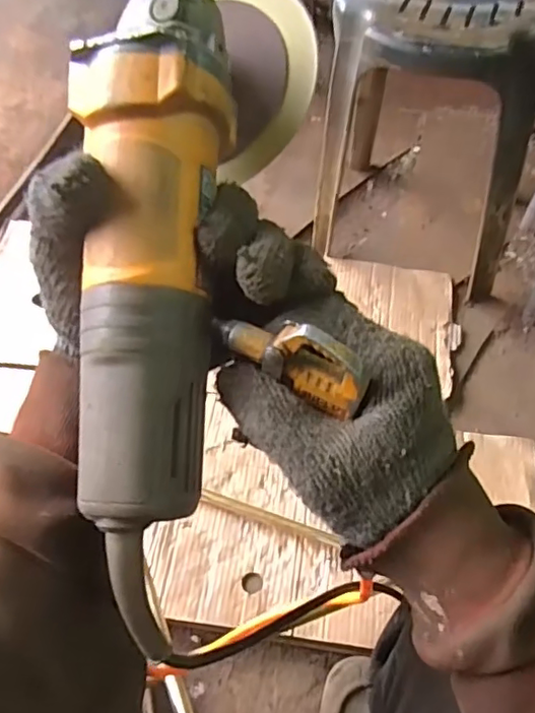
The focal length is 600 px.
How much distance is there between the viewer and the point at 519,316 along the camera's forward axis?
100.5 centimetres

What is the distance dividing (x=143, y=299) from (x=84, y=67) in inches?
4.38

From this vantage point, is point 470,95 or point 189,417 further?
point 470,95

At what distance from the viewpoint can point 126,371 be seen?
0.844 ft

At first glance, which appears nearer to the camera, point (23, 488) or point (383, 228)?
point (23, 488)

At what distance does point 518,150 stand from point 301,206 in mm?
437

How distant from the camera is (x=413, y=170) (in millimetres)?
1235

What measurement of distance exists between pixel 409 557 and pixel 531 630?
5.6 cm

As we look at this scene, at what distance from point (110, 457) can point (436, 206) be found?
104.2 cm

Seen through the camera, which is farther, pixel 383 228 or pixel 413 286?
pixel 383 228

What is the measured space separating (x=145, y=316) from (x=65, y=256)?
6.0 cm

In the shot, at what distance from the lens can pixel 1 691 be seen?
0.260 metres

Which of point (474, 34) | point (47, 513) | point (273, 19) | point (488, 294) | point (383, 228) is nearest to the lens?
point (47, 513)

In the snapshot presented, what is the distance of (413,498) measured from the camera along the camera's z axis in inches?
9.90

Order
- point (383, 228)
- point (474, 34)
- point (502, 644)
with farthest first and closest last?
point (383, 228), point (474, 34), point (502, 644)

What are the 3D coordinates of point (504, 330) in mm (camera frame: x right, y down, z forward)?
(397, -43, 996)

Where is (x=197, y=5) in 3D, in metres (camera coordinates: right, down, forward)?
(-0.034, -0.169, 0.297)

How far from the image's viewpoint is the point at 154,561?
0.732 metres

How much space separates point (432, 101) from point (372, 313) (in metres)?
0.700

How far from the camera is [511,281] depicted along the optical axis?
104.7 cm

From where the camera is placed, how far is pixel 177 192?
27.0 cm

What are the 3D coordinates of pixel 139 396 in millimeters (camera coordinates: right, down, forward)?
(-54, 17, 256)

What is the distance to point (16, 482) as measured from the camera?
28.7 cm
